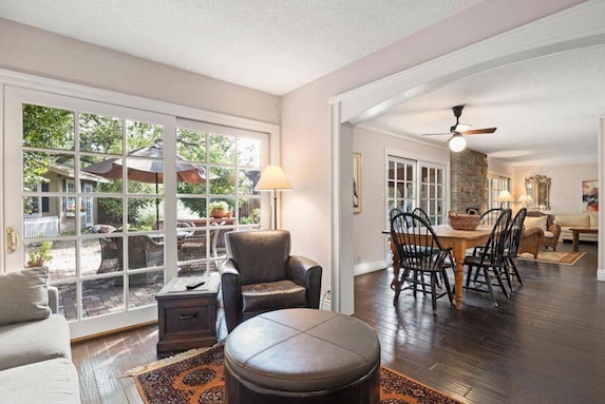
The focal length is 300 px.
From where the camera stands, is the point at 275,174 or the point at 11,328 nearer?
the point at 11,328

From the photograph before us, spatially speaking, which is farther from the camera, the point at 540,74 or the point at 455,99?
the point at 455,99

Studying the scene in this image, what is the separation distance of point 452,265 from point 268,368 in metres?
2.75

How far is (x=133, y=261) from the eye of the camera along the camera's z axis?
2779 mm

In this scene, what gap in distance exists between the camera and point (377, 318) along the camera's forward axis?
2985 mm

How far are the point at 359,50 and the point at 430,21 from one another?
606 millimetres

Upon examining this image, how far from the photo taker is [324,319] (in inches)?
71.0

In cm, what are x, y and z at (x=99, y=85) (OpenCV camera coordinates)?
(-174, -99, 258)

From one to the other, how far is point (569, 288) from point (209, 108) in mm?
4983

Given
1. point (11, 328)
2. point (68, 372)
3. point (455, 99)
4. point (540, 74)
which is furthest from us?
point (455, 99)

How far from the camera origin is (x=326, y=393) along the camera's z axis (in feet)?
4.01

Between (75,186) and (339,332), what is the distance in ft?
7.95

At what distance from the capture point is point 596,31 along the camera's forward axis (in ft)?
5.29

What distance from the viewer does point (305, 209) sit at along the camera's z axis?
11.1 feet

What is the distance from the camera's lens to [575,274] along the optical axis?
4640 mm

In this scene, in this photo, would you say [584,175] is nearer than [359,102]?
No

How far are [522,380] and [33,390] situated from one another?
2571mm

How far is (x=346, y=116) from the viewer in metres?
2.90

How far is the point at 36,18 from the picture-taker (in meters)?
2.20

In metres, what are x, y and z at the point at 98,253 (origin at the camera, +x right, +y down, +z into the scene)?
(-1.78, 0.45, 2.61)

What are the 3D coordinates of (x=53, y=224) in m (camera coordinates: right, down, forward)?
(-2.01, 0.18, 2.41)

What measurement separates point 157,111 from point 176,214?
3.32ft

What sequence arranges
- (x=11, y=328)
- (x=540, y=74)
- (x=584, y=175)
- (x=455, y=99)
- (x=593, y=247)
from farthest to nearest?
(x=584, y=175) → (x=593, y=247) → (x=455, y=99) → (x=540, y=74) → (x=11, y=328)
